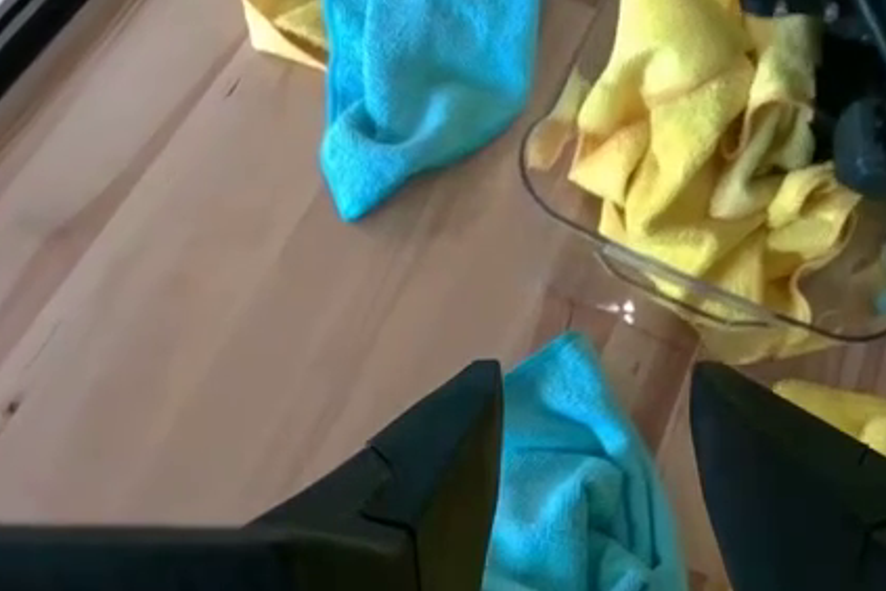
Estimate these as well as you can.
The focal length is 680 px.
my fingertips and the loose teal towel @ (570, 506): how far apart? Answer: 19.7 centimeters.
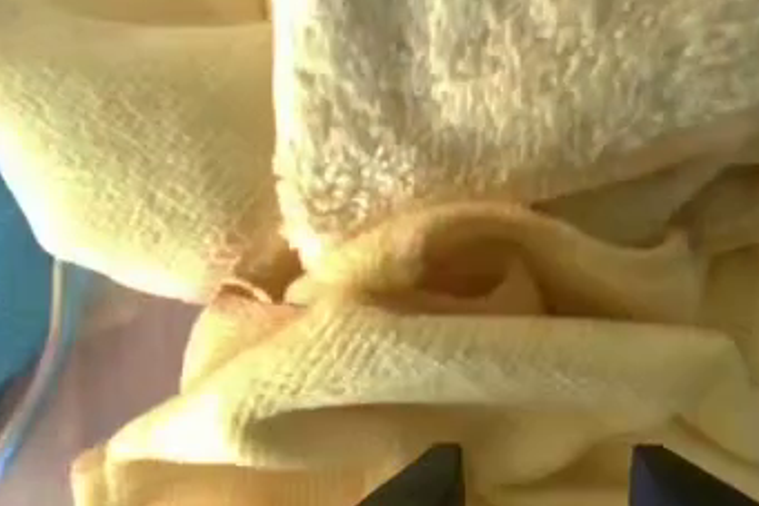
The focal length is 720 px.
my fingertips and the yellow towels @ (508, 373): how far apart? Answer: 1.9 centimeters.
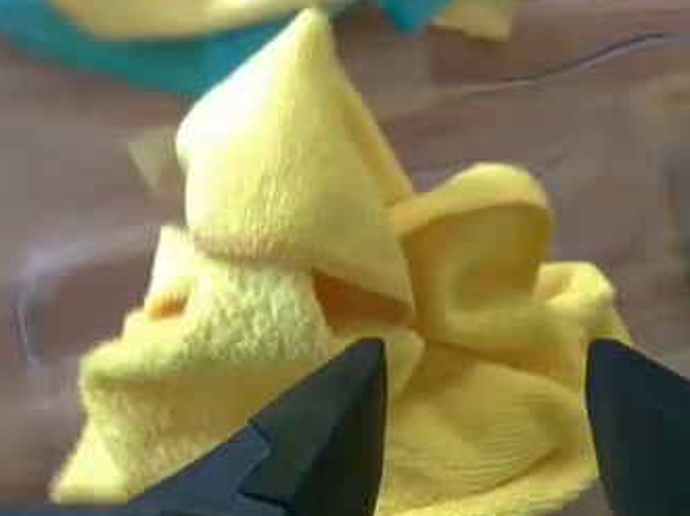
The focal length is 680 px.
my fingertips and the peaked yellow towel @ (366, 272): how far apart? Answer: 6.7 centimeters.
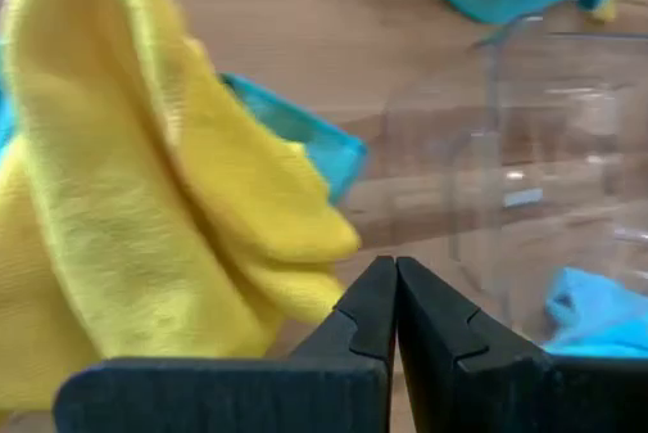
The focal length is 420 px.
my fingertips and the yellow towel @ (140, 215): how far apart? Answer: 9.2 centimeters.
